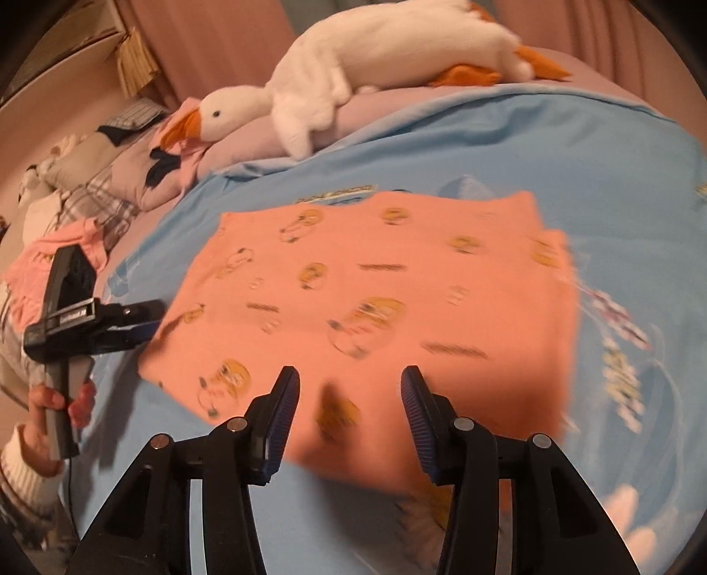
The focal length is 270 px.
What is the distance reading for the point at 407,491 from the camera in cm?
10.8

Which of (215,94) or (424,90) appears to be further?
(215,94)

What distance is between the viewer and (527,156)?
25.0 centimetres

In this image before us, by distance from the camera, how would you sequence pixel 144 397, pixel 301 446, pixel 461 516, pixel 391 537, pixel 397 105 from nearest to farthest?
pixel 461 516
pixel 391 537
pixel 301 446
pixel 144 397
pixel 397 105

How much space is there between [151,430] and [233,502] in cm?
21.3

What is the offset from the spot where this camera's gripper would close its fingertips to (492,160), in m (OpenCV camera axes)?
(0.165, -0.209, 0.136)

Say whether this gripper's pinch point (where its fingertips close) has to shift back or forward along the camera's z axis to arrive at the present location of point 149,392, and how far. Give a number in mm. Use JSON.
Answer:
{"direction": "forward", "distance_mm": 75}

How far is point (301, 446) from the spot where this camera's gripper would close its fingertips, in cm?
5.1

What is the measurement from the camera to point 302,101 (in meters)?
0.30

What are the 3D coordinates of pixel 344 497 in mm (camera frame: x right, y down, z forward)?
(-5, 99, 116)

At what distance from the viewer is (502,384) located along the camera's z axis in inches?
4.68

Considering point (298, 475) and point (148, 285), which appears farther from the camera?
point (148, 285)

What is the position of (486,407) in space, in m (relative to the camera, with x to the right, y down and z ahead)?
(0.065, 0.050, 0.116)

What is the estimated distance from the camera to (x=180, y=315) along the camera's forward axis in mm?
219

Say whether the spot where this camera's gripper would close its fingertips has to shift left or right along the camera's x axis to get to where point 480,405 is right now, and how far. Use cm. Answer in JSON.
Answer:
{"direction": "right", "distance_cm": 6.0}

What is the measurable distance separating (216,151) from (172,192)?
0.17 metres

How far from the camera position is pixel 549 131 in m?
0.24

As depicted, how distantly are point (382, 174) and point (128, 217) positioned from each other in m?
0.76

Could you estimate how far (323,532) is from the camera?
0.10 m

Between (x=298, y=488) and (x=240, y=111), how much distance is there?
57.6 centimetres

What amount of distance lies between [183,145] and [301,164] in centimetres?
34.6

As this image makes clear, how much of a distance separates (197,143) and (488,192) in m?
0.55

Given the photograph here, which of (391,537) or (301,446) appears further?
(301,446)

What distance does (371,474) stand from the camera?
0.12 metres

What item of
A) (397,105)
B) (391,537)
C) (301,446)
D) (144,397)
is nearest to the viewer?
(391,537)

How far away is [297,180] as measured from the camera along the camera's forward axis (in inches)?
13.18

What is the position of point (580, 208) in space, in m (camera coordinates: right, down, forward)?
(0.222, -0.094, 0.187)
